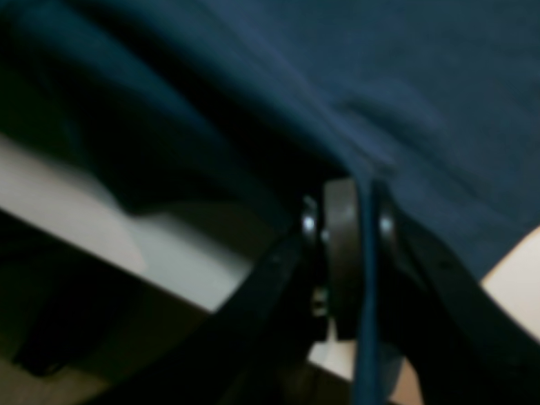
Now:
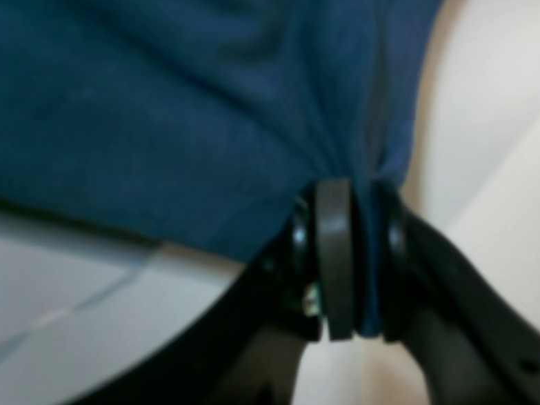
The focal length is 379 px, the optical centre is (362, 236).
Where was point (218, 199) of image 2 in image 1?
[504, 213]
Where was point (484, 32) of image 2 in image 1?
out of view
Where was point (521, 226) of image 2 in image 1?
out of view
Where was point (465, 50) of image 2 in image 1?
out of view
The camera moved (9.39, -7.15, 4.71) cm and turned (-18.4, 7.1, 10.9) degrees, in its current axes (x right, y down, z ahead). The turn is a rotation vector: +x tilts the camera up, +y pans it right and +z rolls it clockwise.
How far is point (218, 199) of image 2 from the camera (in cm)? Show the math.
Match in image 1: (504, 213)
Lens distortion: small
Corrected for the turn = (504, 213) rotated by (18.4, -7.1, -10.9) degrees = (443, 64)
Parallax in x = 443 − 218 = 225 px
Pixels from centre = 443 − 362 = 81 px
Depth = (focal length × move right − pixels from centre × move ahead) ÷ parallax = (379 × 9.39 − 81 × 4.71) ÷ 225 = (3558.81 − 381.51) ÷ 225 = 3177.3 ÷ 225 = 14.1 cm
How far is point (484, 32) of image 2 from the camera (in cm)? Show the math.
Match in image 1: out of view, so can't triangulate
Estimated depth ≈ 18.1 cm
